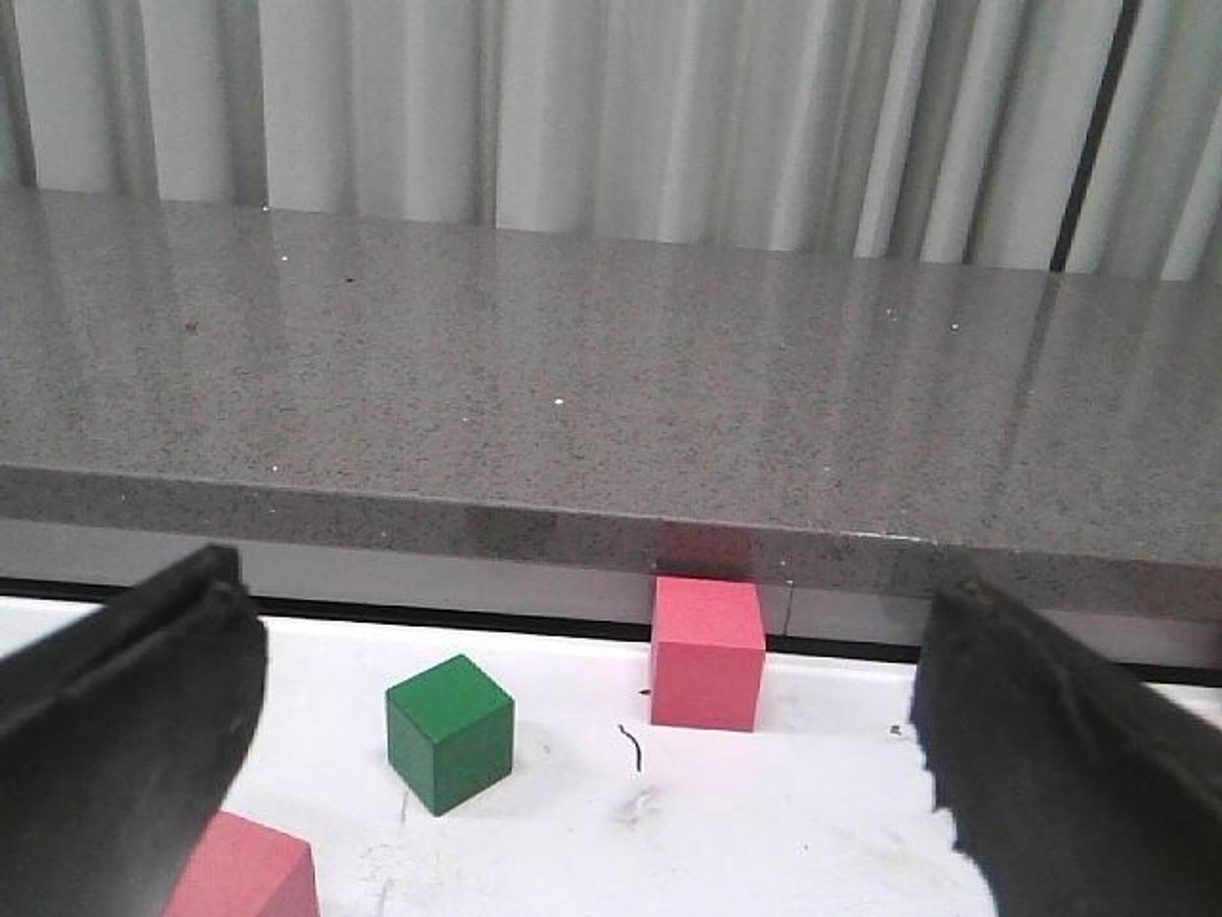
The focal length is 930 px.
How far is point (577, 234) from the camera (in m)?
1.15
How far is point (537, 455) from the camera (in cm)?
61.6
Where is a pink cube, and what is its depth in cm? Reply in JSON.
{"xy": [707, 667], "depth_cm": 51.4}
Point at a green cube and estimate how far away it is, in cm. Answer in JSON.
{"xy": [447, 715], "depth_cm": 46.4}
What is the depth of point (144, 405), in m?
0.64
